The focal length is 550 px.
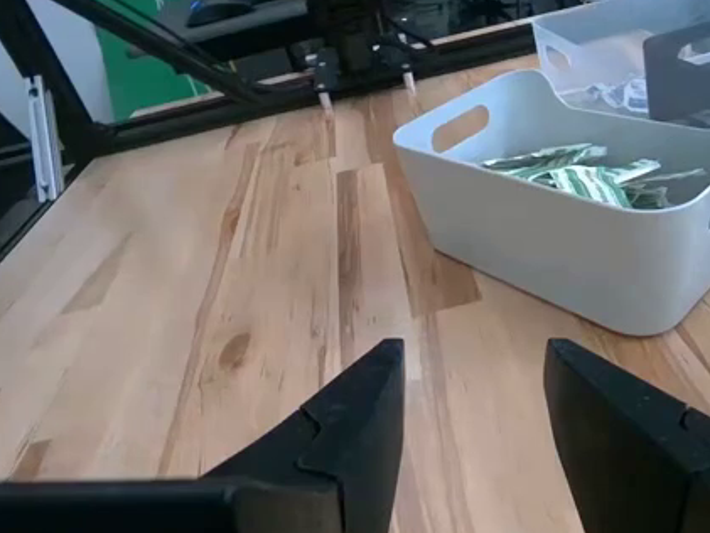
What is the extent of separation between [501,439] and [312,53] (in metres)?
0.679

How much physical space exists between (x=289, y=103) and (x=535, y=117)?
410 millimetres

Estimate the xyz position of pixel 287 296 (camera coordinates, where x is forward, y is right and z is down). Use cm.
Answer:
(38.5, -4.5, 2.0)

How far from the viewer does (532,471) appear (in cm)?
22.6

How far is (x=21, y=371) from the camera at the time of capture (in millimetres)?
397

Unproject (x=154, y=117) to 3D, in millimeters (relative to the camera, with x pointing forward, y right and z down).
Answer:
(785, -269, -203)

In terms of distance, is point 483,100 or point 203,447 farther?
point 483,100

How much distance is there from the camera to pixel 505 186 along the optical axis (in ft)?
0.896

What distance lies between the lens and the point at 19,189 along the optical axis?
777mm

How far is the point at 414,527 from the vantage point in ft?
0.728

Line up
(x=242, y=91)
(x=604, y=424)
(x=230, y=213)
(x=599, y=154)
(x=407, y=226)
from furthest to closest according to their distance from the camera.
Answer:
(x=242, y=91)
(x=230, y=213)
(x=407, y=226)
(x=599, y=154)
(x=604, y=424)

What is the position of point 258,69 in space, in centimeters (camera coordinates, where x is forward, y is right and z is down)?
(105.0, -17.5, -36.6)

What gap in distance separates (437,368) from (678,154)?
7.95 inches

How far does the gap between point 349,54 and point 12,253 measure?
16.82 inches

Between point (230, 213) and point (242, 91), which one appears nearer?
point (230, 213)

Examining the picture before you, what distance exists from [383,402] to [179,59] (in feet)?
2.276

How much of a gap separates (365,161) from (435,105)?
0.141 meters

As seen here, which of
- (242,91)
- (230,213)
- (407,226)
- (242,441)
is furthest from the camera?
(242,91)

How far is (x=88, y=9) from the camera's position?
65.9 centimetres

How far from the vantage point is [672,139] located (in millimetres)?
317

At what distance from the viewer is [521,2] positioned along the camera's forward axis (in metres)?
3.093

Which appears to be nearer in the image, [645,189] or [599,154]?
[645,189]

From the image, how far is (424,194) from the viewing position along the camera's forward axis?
344 millimetres
